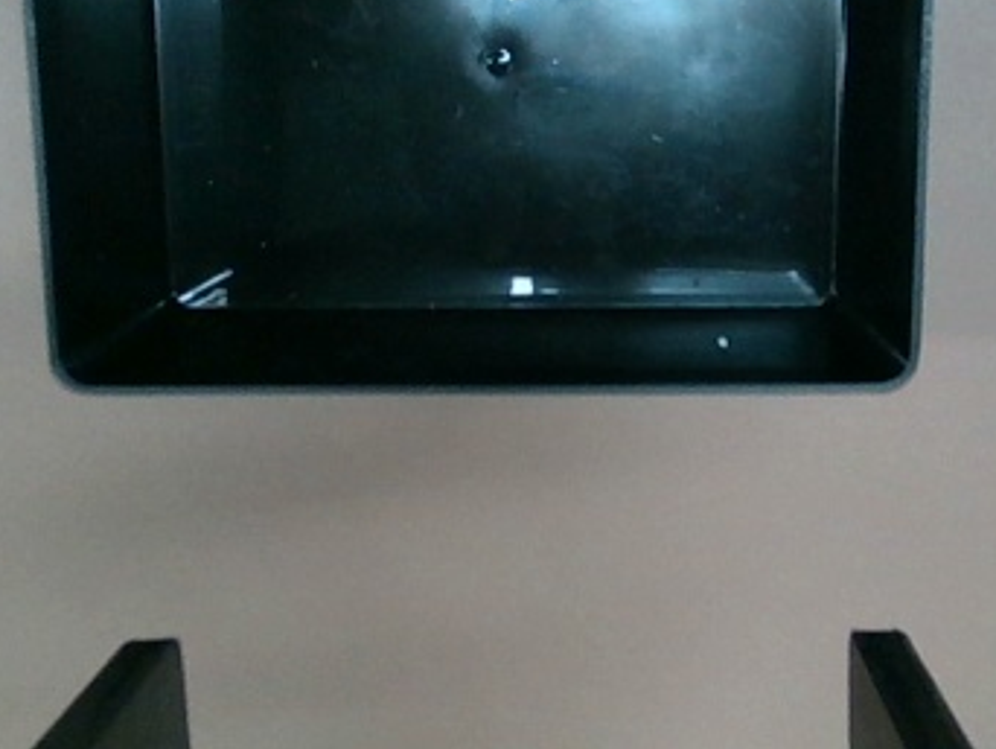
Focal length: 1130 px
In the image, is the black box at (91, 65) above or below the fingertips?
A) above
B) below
A) above
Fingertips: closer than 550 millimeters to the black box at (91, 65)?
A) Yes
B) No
A) Yes
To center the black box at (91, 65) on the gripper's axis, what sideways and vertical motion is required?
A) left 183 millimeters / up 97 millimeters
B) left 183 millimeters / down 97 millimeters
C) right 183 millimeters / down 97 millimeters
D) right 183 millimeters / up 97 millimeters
A) left 183 millimeters / up 97 millimeters
